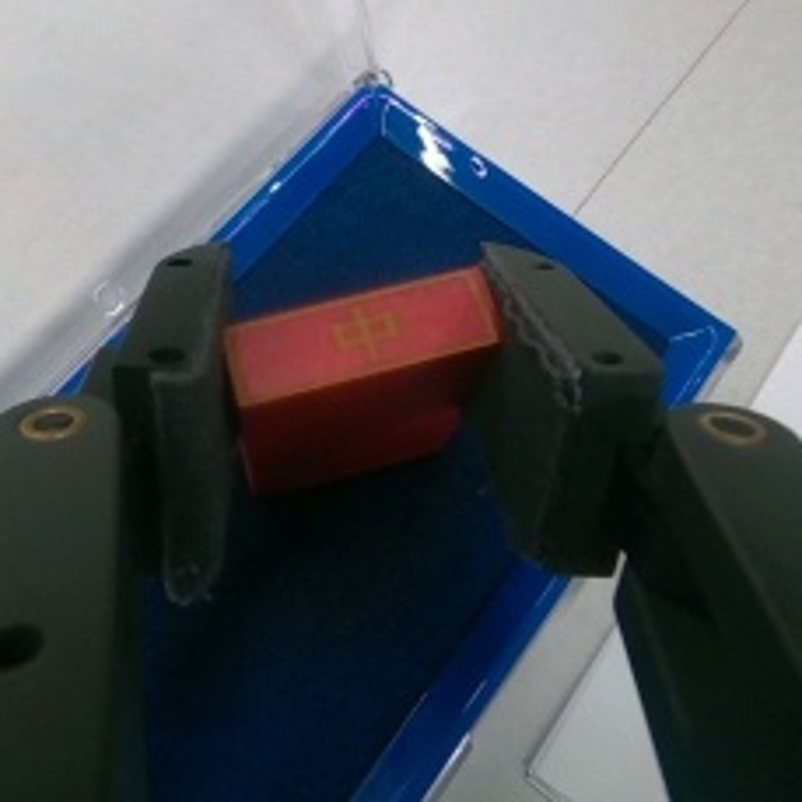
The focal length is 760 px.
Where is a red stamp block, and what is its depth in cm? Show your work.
Location: (355, 372)
Opposite edges: (238, 413), (497, 348)
Span in the image = sqrt((497 - 238)^2 + (413 - 348)^2) = 267 px
Physical span ≈ 3.5 cm
Depth = focal length * physical span / span in the image = 760 * 3.5 / 267 = 10.0 cm
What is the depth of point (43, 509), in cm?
6.4
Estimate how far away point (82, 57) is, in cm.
16.8
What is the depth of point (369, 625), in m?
0.12
